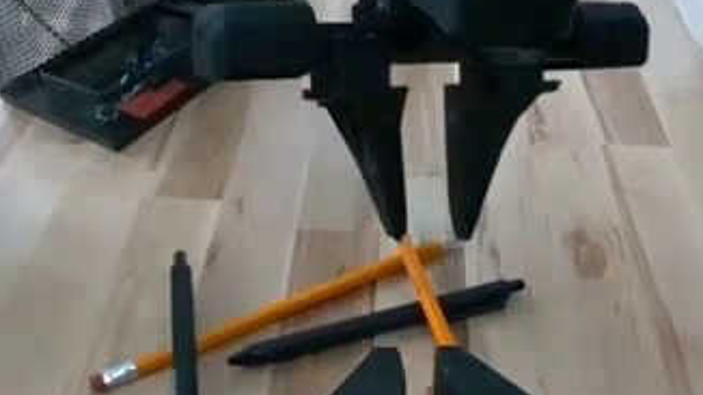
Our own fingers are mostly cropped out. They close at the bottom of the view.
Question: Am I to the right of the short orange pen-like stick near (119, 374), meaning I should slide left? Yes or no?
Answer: yes

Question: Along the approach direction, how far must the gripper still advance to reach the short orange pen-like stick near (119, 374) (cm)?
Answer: 16.7 cm

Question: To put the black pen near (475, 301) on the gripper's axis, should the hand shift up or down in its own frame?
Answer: down

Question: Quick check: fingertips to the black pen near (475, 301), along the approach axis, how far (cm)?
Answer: 20.7 cm

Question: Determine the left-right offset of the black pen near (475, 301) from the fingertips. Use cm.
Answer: 4.0 cm to the right

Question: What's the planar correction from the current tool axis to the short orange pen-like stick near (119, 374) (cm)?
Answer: 11.7 cm to the left; 9.1 cm down

